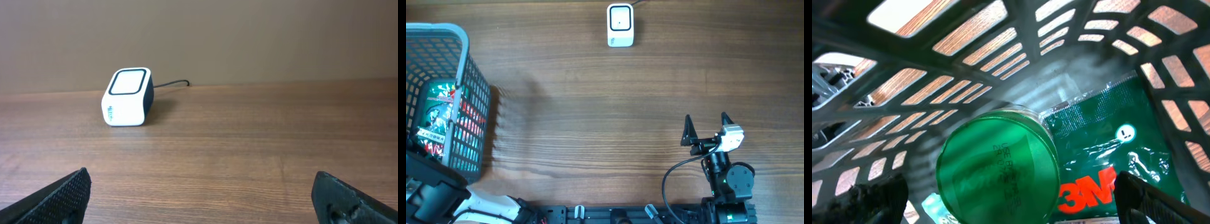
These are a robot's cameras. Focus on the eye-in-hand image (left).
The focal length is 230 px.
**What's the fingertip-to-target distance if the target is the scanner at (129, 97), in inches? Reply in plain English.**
15.9 in away.

